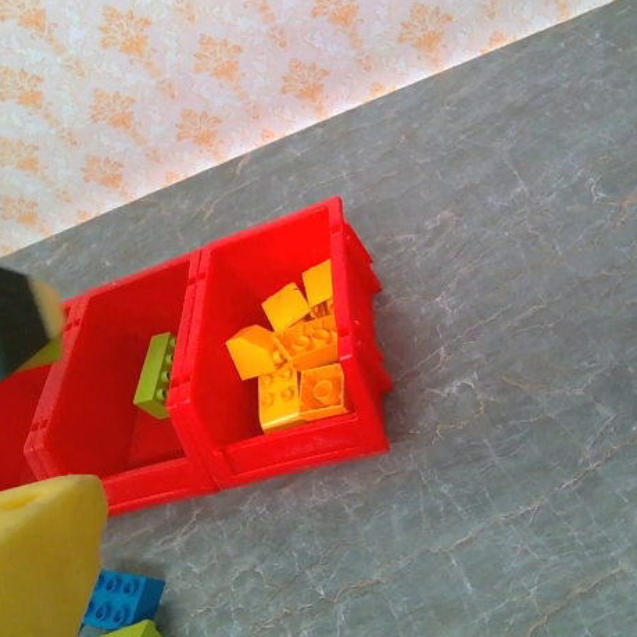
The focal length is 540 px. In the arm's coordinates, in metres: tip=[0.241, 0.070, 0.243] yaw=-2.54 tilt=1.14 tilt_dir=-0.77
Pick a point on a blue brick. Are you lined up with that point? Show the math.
Blue brick: at (125, 598)
Where the gripper would land if lowered straight down: (569, 632)
Offset right in the picture: about -0.271 m
Offset up in the picture: about 0.027 m
Picture right, in the arm's axes = (cos(yaw), sin(yaw)) = (cos(-2.54), sin(-2.54)) = (-0.824, -0.566)
Picture up, in the arm's axes = (-sin(yaw), cos(yaw)) = (0.566, -0.824)
Move = offset right * picture right + offset up * picture up = -0.271 * (-0.824, -0.566) + 0.027 * (0.566, -0.824) = (0.239, 0.131) m
New position = tip + move = (0.241, 0.070) + (0.239, 0.131) = (0.480, 0.201) m
Distance to move = sqrt(0.239^2 + 0.131^2) = 0.273 m
Lined up (within 0.02 m)? 0.273 >= 0.02, so no
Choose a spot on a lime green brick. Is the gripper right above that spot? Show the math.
Lime green brick: at (153, 387)
Where the gripper would land if lowered straight down: (569, 632)
Offset right in the picture: about -0.276 m
Offset up in the picture: about 0.172 m
Picture right, in the arm's axes = (cos(yaw), sin(yaw)) = (cos(-2.54), sin(-2.54)) = (-0.824, -0.566)
Picture up, in the arm's axes = (-sin(yaw), cos(yaw)) = (0.566, -0.824)
Move = offset right * picture right + offset up * picture up = -0.276 * (-0.824, -0.566) + 0.172 * (0.566, -0.824) = (0.325, 0.014) m
New position = tip + move = (0.241, 0.070) + (0.325, 0.014) = (0.566, 0.084) m
Distance to move = sqrt(0.325^2 + 0.014^2) = 0.325 m
Lined up (within 0.02 m)? 0.325 >= 0.02, so no
